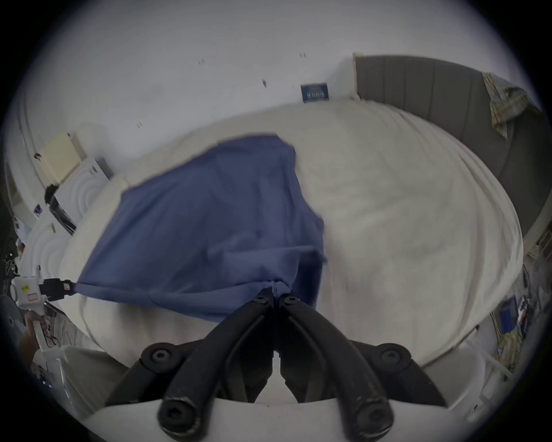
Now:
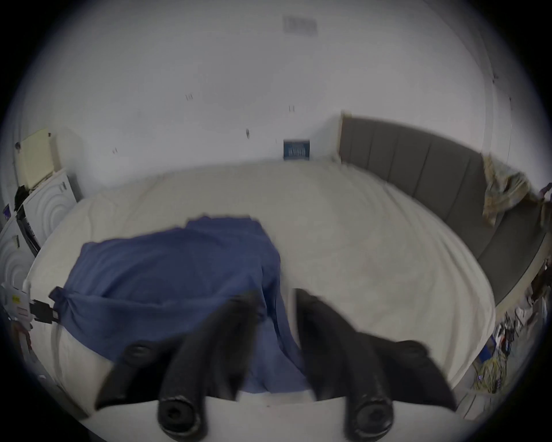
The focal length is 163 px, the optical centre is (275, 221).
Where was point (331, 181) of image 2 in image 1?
[348, 111]
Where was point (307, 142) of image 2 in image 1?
[324, 84]
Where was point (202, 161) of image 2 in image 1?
[225, 114]
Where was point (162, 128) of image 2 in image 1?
[181, 94]
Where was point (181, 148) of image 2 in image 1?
[203, 107]
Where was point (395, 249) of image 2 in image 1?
[409, 154]
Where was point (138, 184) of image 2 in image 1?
[167, 145]
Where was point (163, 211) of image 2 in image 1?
[194, 152]
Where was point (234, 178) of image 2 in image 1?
[256, 119]
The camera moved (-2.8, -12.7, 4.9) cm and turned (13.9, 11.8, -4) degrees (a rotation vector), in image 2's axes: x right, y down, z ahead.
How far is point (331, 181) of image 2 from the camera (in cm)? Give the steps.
In image 1: (348, 111)
Lens distortion: too large to triangulate
Depth by eye ≈ 62.8 cm
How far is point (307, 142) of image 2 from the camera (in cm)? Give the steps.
In image 1: (324, 84)
Lens distortion: too large to triangulate
Depth by eye ≈ 98.3 cm
